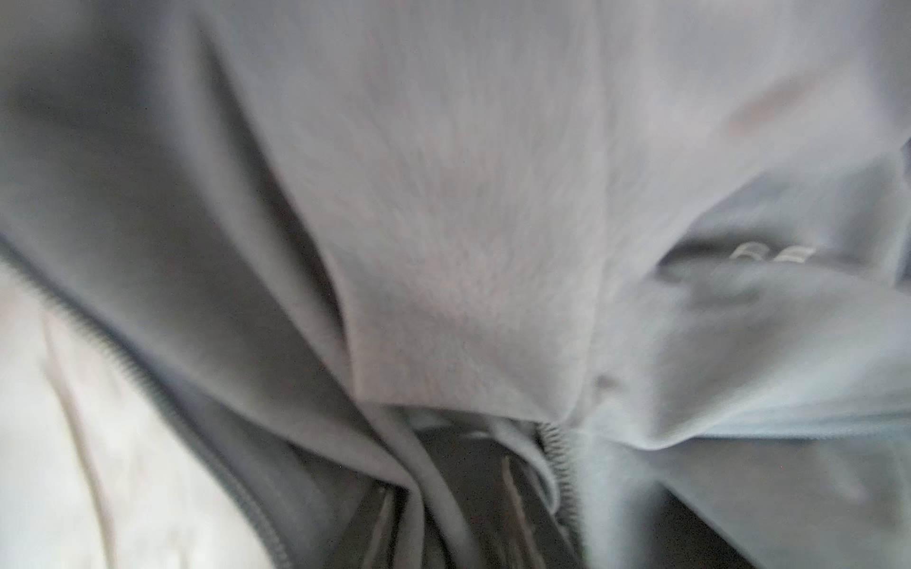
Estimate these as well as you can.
Query: Hey, is the hand aimed at the zipper teeth at [115, 354] to within about 0.05 m? True or false?
Result: False
Query: If I'm looking through this camera, how far away is the zipper teeth at [115, 354] in m? Number only.
Result: 0.083
